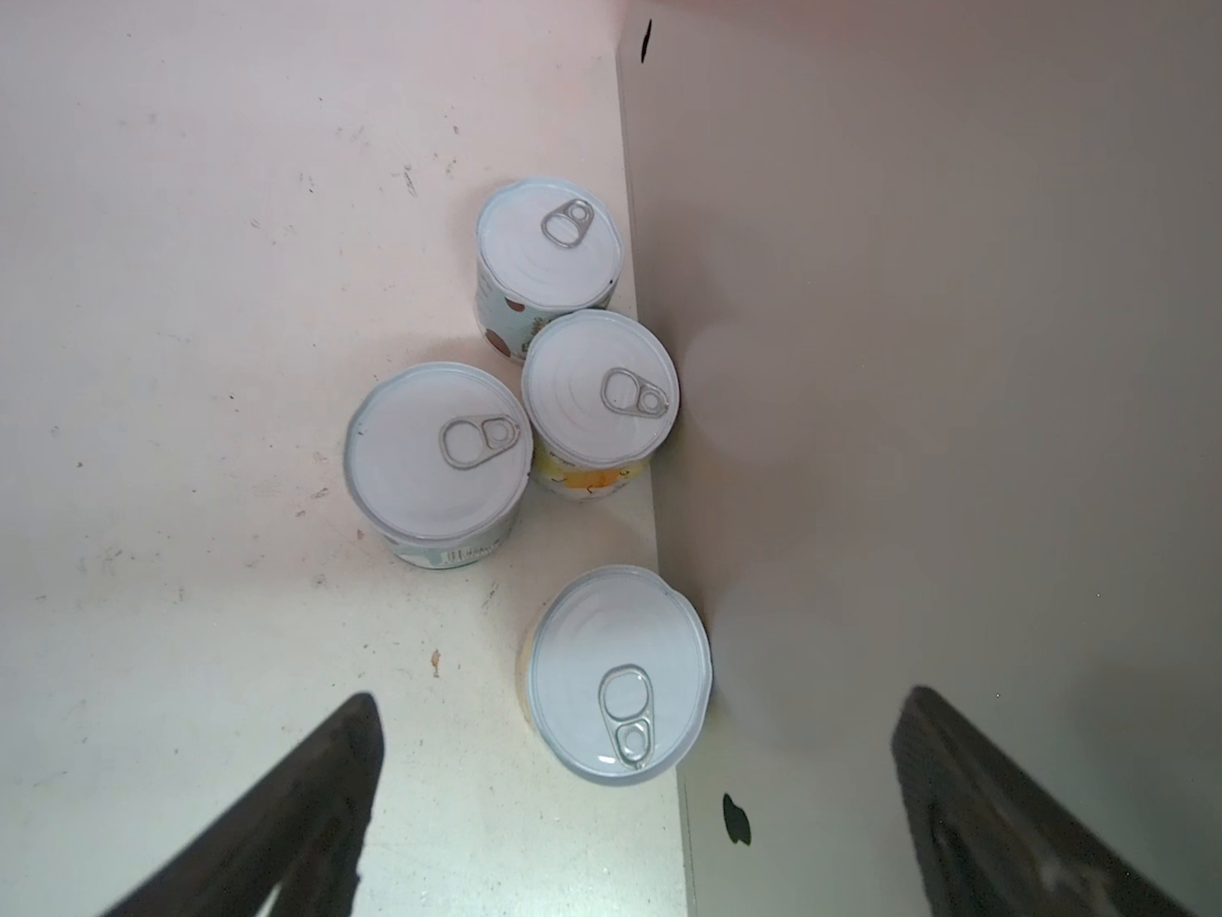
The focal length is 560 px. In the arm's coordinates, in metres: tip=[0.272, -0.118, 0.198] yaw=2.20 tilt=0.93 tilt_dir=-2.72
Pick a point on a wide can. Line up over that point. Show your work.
Wide can: at (550, 249)
Spot straight below the gripper: (533, 709)
Offset right in the picture ≈ -0.006 m (measured parallel to the ground, though from here the point appears right of the landing spot)
Offset up in the picture ≈ 0.194 m
Picture right, in the arm's axes = (cos(yaw), sin(yaw)) = (cos(2.20), sin(2.20)) = (-0.589, 0.808)
Picture up, in the arm's axes = (-sin(yaw), cos(yaw)) = (-0.808, -0.589)
Move = offset right · picture right + offset up · picture up = -0.006 · (-0.589, 0.808) + 0.194 · (-0.808, -0.589) = (-0.153, -0.119) m
Goal = tip + move = (0.272, -0.118) + (-0.153, -0.119) = (0.119, -0.237) m
Distance to move = √((-0.153)² + (-0.119)²) = 0.194 m
Lined up already (within 0.02 m)? 0.194 ≥ 0.02, so no
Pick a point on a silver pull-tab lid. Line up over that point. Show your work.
Silver pull-tab lid: at (495, 429)
Spot straight below the gripper: (533, 709)
Offset right in the picture ≈ -0.024 m
Offset up in the picture ≈ 0.101 m
Picture right, in the arm's axes = (cos(yaw), sin(yaw)) = (cos(2.20), sin(2.20)) = (-0.589, 0.808)
Picture up, in the arm's axes = (-sin(yaw), cos(yaw)) = (-0.808, -0.589)
Move = offset right · picture right + offset up · picture up = -0.024 · (-0.589, 0.808) + 0.101 · (-0.808, -0.589) = (-0.067, -0.079) m
Goal = tip + move = (0.272, -0.118) + (-0.067, -0.079) = (0.205, -0.197) m
Distance to move = √((-0.067)² + (-0.079)²) = 0.104 m
Lined up already (within 0.02 m)? 0.104 ≥ 0.02, so no
